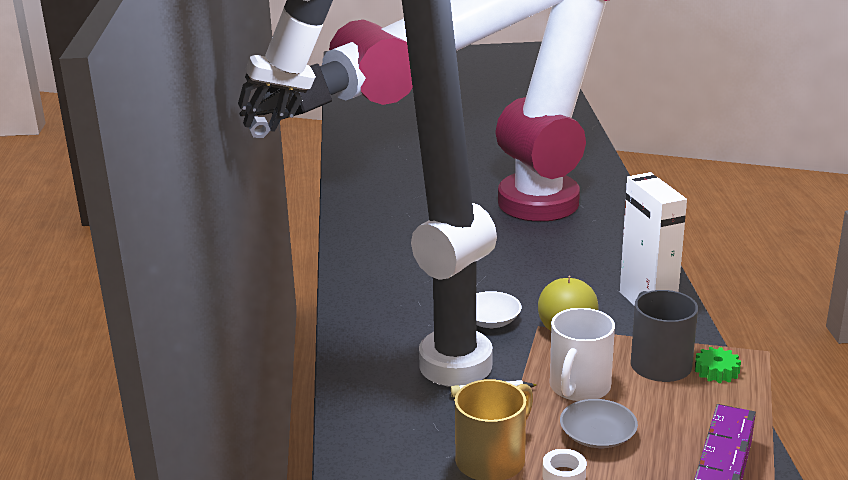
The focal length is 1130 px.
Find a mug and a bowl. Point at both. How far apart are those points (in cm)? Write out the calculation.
Mug: pixel (491, 439), depth ≈ 122.8 cm
Bowl: pixel (496, 309), depth ≈ 157.4 cm
Offset across the image ≈ 12.4 cm
Depth offset = 157.4 - 122.8 = 34.6 cm
Distance = √(offset across the image² + depth offset²) = √(12.4² + 34.6²) = 36.8 cm
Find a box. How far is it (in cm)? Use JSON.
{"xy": [651, 236], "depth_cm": 149.8}
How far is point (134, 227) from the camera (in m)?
0.941
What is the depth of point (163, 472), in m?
1.009
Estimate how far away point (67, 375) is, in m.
2.720
